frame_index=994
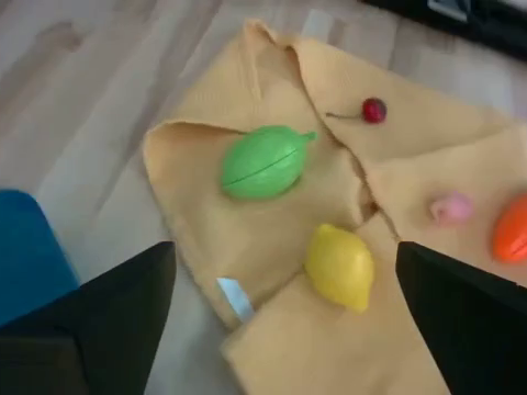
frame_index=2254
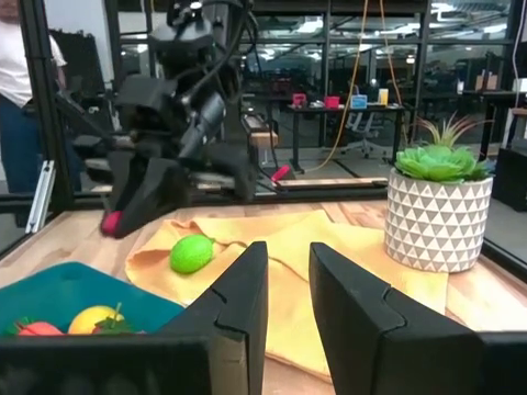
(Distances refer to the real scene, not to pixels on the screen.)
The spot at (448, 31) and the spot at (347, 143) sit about 182.6cm from each other.
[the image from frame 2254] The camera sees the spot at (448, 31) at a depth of 439.2cm.
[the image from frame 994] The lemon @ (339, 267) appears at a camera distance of 22.4cm.
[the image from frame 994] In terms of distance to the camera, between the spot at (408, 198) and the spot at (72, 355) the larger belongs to the spot at (408, 198).
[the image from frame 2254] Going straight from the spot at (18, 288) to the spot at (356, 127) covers 486.2cm.
